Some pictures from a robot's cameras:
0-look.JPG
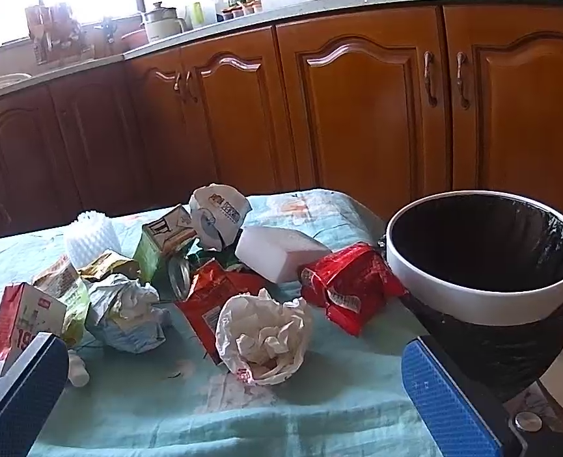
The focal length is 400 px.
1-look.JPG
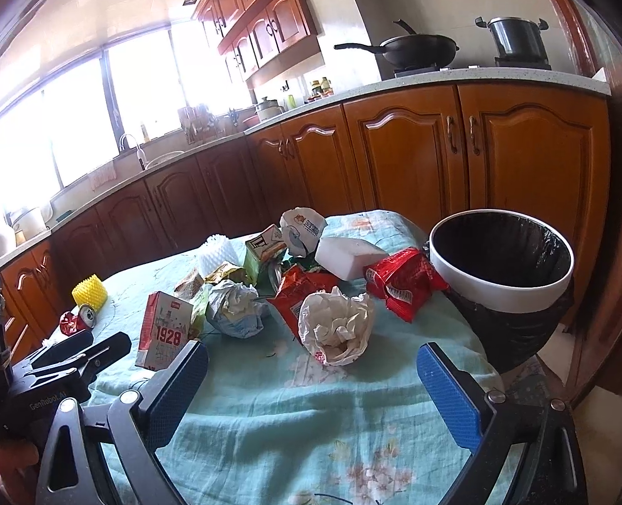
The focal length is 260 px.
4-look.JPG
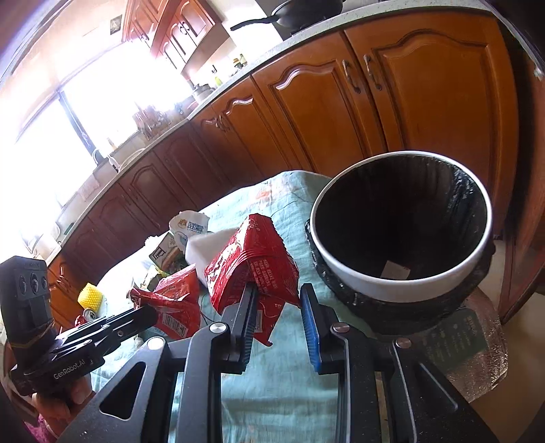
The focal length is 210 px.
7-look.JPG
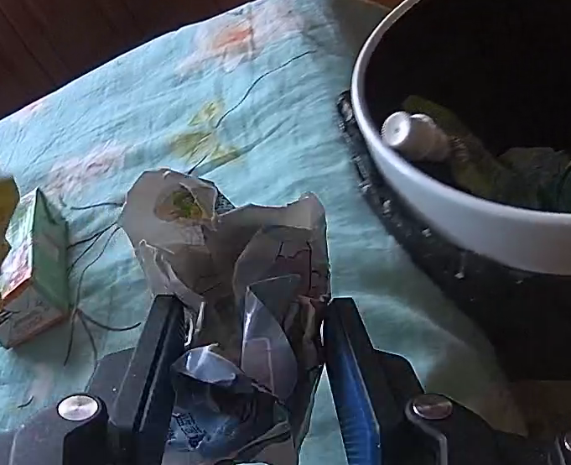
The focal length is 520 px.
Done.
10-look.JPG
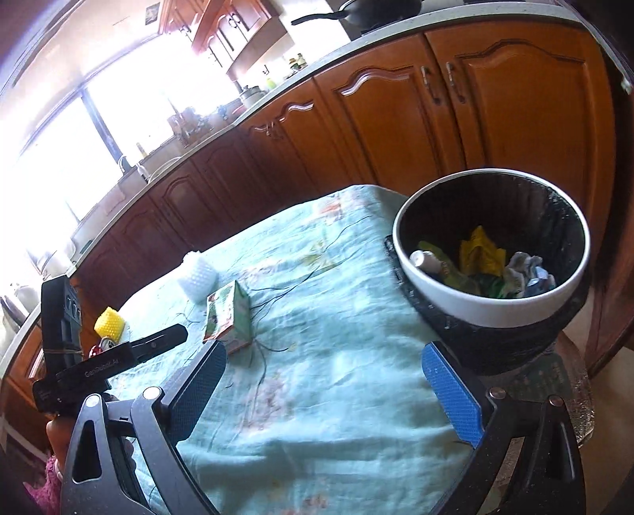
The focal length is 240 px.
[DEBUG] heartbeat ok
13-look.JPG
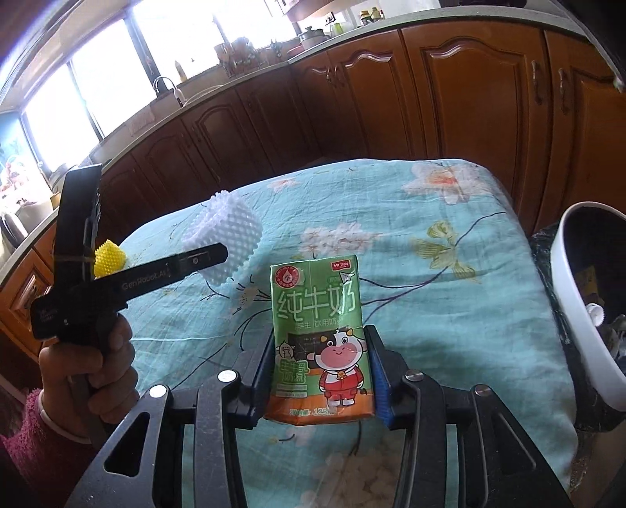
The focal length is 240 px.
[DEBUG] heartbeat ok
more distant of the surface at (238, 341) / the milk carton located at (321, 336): The surface at (238, 341)
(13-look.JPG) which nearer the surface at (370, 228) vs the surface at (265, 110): The surface at (370, 228)
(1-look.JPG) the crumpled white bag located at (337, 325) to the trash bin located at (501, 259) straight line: 0.322 m
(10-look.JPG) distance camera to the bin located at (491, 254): 0.244 m
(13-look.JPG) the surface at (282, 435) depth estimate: 0.123 m
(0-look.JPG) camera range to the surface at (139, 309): 0.283 m
